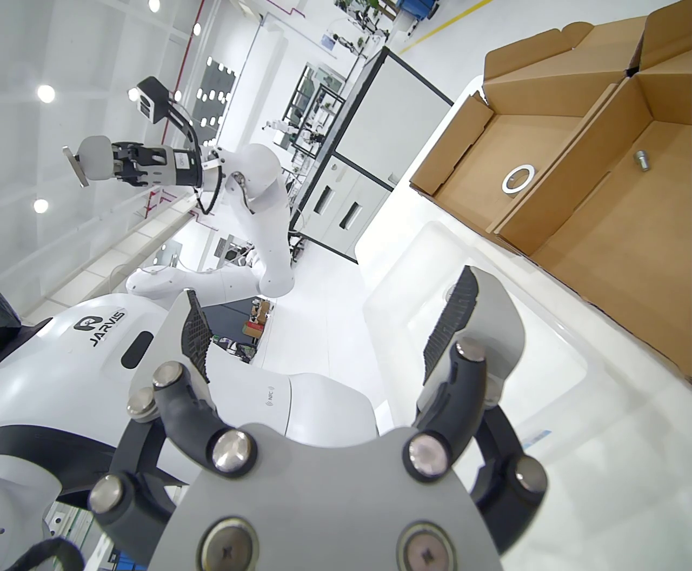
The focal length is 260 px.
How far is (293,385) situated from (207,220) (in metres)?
6.35

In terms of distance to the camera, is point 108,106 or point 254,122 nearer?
point 108,106

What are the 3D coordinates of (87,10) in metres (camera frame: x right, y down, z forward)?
(-3.248, -3.602, 3.025)

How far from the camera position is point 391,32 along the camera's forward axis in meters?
4.11

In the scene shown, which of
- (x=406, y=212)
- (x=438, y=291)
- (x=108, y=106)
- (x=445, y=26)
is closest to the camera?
(x=438, y=291)

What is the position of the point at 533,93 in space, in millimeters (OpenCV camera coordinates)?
(326, -294, 380)

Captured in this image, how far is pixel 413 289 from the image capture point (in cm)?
46.1

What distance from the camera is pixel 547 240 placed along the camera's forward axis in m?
0.31

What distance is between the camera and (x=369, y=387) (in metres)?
1.78

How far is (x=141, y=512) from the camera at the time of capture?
0.176 ft

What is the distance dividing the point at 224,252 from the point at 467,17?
583.2cm

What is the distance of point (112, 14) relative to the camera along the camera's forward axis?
3.38 meters

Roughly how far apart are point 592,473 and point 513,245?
23.9 cm

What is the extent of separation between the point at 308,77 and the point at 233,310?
5133 mm

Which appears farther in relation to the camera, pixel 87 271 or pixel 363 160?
pixel 87 271

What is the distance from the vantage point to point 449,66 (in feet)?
8.27

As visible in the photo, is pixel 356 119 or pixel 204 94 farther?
pixel 204 94

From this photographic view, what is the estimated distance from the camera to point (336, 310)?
2.89 metres

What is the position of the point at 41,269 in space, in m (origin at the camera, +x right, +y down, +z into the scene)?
(-4.930, -0.124, 4.205)

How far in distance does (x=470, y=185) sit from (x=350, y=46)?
6108mm

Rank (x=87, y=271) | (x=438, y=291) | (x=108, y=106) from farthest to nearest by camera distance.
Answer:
(x=87, y=271), (x=108, y=106), (x=438, y=291)

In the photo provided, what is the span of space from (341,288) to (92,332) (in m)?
2.68

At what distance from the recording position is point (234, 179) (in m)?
0.45
